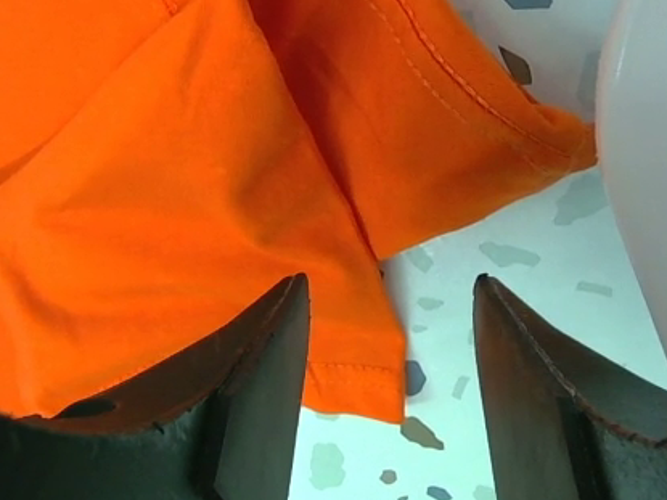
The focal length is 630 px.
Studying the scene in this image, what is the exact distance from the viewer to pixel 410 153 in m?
0.18

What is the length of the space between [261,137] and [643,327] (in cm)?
12.9

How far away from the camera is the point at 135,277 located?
0.21 metres

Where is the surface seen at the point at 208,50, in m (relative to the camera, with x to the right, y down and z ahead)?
(-0.031, -0.050, 0.158)

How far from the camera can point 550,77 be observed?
164mm

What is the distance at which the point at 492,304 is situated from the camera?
0.13m

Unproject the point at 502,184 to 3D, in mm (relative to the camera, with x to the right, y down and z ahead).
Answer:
(47, -19, 174)

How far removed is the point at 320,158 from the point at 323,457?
0.442 feet

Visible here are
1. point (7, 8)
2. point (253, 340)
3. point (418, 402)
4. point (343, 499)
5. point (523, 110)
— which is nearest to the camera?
point (253, 340)

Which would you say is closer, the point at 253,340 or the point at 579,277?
the point at 253,340

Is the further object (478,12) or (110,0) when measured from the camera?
(110,0)

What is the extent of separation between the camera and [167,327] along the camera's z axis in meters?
0.22

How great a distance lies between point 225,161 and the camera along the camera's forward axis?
171 millimetres

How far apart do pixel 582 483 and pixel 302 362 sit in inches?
3.32

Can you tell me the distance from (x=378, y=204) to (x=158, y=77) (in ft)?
0.23

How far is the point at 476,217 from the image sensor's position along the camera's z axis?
182mm

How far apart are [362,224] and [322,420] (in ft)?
0.31

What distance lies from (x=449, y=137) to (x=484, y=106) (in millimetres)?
13

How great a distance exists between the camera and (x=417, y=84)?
165mm

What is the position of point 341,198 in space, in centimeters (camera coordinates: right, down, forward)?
(0.3, -1.5, 18.9)

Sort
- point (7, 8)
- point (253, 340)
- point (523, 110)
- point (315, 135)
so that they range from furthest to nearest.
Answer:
1. point (7, 8)
2. point (315, 135)
3. point (523, 110)
4. point (253, 340)

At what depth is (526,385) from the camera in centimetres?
9.3

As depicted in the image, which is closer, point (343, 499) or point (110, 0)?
point (110, 0)
